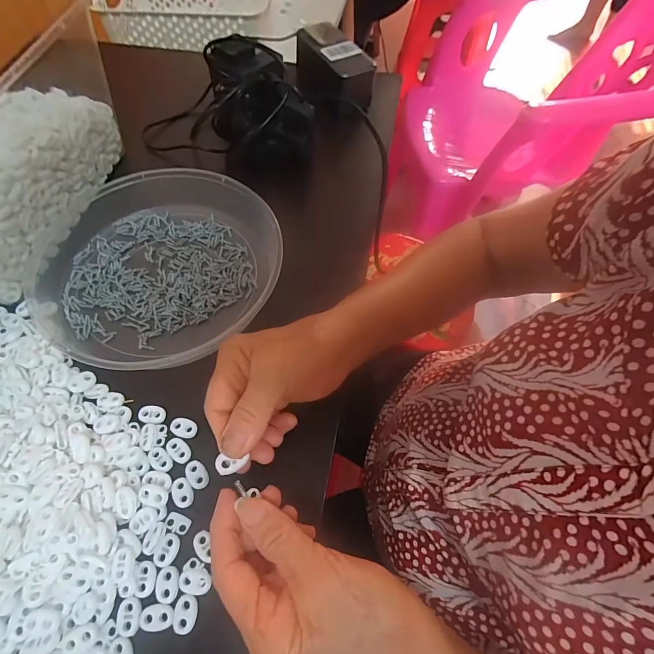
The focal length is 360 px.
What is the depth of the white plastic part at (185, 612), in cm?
24.4
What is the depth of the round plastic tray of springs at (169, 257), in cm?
35.6
